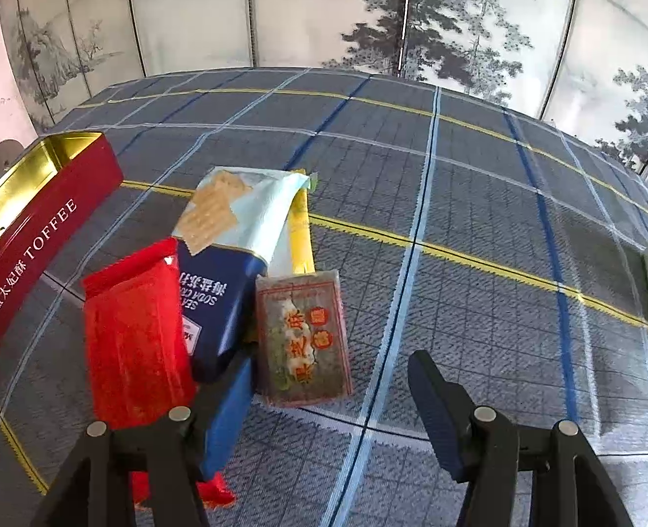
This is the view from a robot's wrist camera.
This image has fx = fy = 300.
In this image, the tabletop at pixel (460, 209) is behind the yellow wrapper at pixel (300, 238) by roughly 0.045 m.
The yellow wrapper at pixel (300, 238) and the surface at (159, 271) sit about 0.071 m from each other.
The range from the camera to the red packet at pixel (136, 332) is 0.100 m.
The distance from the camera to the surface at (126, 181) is 0.225 m.
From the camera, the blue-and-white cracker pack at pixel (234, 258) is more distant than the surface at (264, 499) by 0.036 m.
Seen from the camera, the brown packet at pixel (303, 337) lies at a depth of 0.108 m.
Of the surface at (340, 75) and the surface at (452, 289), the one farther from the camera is the surface at (340, 75).
